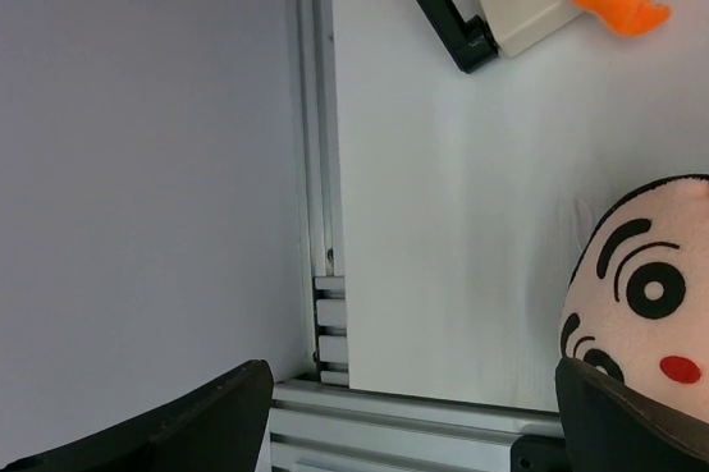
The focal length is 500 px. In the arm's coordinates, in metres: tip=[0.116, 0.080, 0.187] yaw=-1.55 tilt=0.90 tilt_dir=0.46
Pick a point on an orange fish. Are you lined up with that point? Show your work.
Orange fish: at (634, 18)
Spot straight below the gripper: (553, 316)
Error right in the image ~ 0.045 m
Error up in the image ~ 0.150 m
Image right, in the arm's axes = (cos(yaw), sin(yaw)) = (cos(-1.55), sin(-1.55)) = (0.021, -1.000)
Image up, in the arm's axes = (-sin(yaw), cos(yaw)) = (1.000, 0.021)
Move = error right * image right + error up * image up = 0.045 * (0.021, -1.000) + 0.150 * (1.000, 0.021) = (0.151, -0.042) m
Target = tip + move = (0.116, 0.080) + (0.151, -0.042) = (0.267, 0.038) m
Length of the move = sqrt(0.151**2 + (-0.042)**2) = 0.157 m
Lined up (within 0.02 m)? 0.157 >= 0.02, so no
